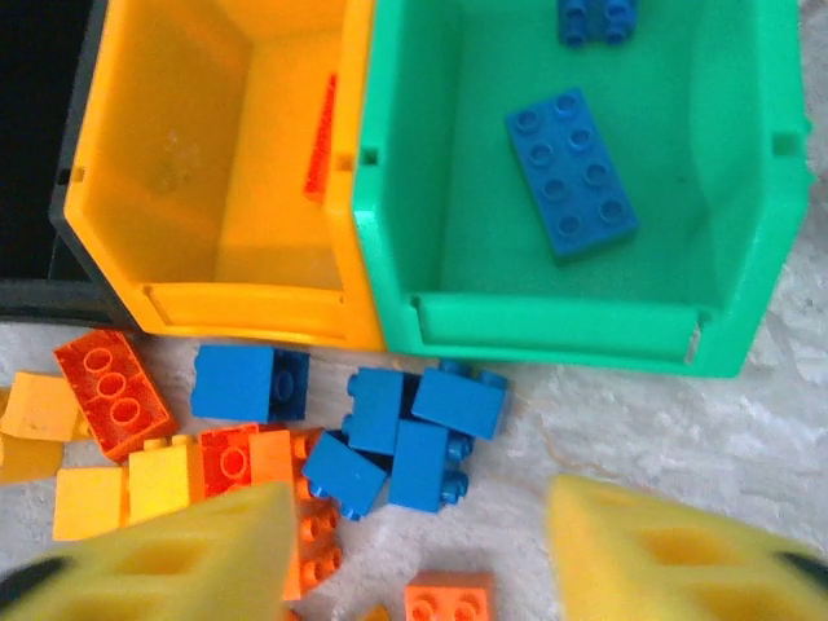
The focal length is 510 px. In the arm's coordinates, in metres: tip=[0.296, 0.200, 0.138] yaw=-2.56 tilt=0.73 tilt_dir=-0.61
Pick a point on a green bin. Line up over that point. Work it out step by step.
Green bin: pixel (556, 324)
Going straight down, the gripper lands at: (514, 460)
Offset right in the picture ~ 0.024 m
Offset up in the picture ~ 0.047 m
Picture right, in the arm's axes = (cos(yaw), sin(yaw)) = (cos(-2.56), sin(-2.56)) = (-0.836, -0.549)
Picture up, in the arm's axes = (-sin(yaw), cos(yaw)) = (0.549, -0.836)
Move = offset right * picture right + offset up * picture up = 0.024 * (-0.836, -0.549) + 0.047 * (0.549, -0.836) = (0.006, -0.052) m
Target = tip + move = (0.296, 0.200) + (0.006, -0.052) = (0.302, 0.148) m
Distance to move = sqrt(0.006**2 + (-0.052)**2) = 0.052 m
Lined up already (within 0.02 m)? 0.052 >= 0.02, so no
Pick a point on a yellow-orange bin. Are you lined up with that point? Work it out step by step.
Yellow-orange bin: pixel (219, 304)
Going straight down, the gripper lands at: (514, 460)
Offset right in the picture ~ -0.111 m
Offset up in the picture ~ 0.064 m
Picture right, in the arm's axes = (cos(yaw), sin(yaw)) = (cos(-2.56), sin(-2.56)) = (-0.836, -0.549)
Picture up, in the arm's axes = (-sin(yaw), cos(yaw)) = (0.549, -0.836)
Move = offset right * picture right + offset up * picture up = -0.111 * (-0.836, -0.549) + 0.064 * (0.549, -0.836) = (0.128, 0.007) m
Target = tip + move = (0.296, 0.200) + (0.128, 0.007) = (0.424, 0.207) m
Distance to move = sqrt(0.128**2 + 0.007**2) = 0.128 m
Lined up (within 0.02 m)? 0.128 >= 0.02, so no
